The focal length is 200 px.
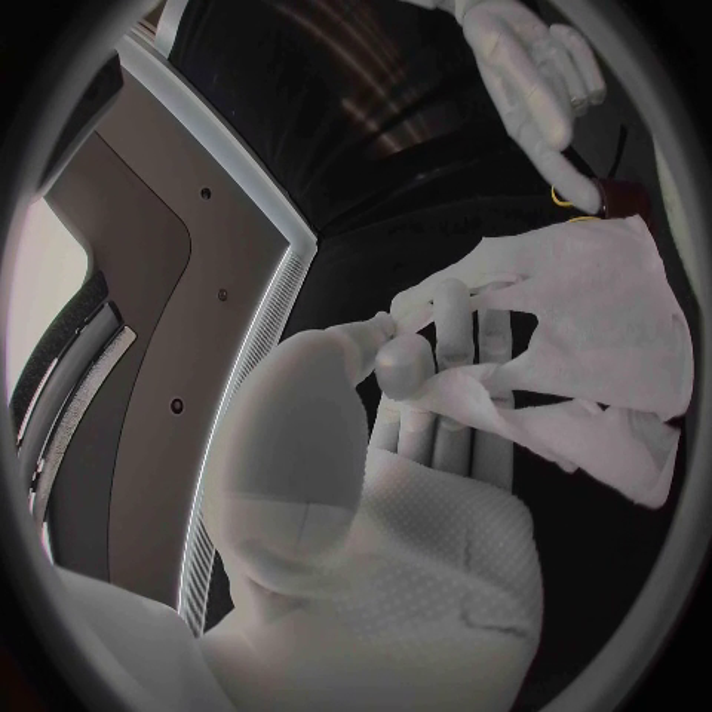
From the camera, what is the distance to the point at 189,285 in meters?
0.835

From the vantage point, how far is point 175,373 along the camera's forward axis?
809 mm

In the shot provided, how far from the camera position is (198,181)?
2.541 feet

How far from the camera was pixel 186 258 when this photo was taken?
0.804 meters

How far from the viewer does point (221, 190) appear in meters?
0.894

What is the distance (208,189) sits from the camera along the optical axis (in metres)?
0.830

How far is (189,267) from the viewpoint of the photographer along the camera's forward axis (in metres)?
0.823
